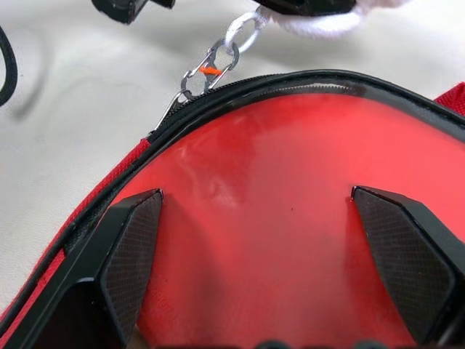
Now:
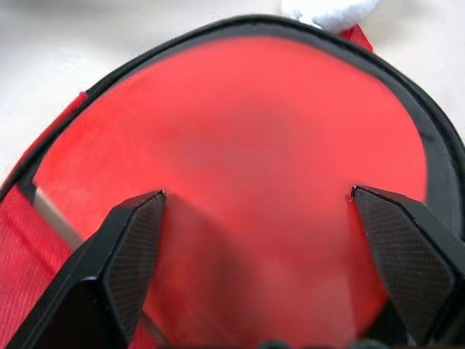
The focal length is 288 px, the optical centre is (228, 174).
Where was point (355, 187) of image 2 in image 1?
on the gripper
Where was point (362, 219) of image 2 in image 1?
on the gripper
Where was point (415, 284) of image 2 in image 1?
on the gripper
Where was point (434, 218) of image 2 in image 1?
on the gripper
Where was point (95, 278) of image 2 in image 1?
on the gripper
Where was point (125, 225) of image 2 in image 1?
on the gripper
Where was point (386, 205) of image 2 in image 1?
on the gripper
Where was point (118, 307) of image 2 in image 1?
on the gripper
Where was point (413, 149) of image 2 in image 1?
out of view
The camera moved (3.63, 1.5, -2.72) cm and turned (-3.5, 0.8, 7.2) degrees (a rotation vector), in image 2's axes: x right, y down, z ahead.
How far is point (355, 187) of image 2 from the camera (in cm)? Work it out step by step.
In image 1: it moves with the camera, so can't triangulate
Estimated depth ≈ 9.9 cm
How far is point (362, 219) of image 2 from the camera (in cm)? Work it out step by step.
In image 1: it moves with the camera, so can't triangulate
Estimated depth ≈ 9.5 cm
